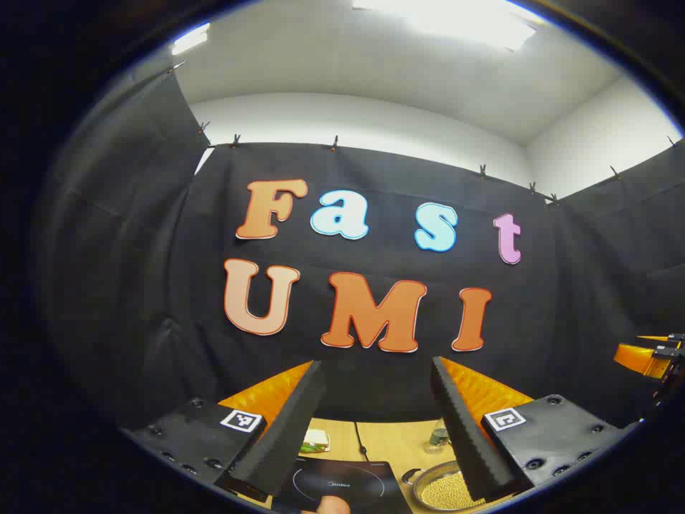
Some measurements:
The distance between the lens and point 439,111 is 2109 mm.
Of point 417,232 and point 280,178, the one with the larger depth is point 280,178.
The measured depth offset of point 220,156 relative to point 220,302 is 222 mm.
